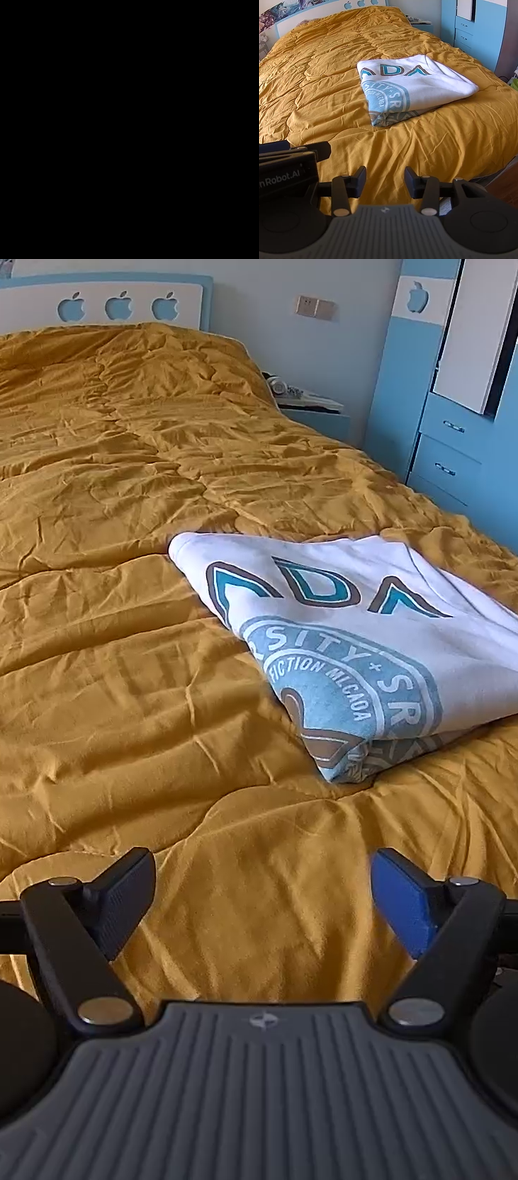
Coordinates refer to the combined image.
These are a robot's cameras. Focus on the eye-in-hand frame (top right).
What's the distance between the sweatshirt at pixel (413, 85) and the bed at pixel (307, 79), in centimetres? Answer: 45.5 cm
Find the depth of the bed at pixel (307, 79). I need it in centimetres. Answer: 51.6 cm
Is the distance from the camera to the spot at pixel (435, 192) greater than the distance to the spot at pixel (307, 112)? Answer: no
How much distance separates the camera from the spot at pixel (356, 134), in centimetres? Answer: 26.3 cm
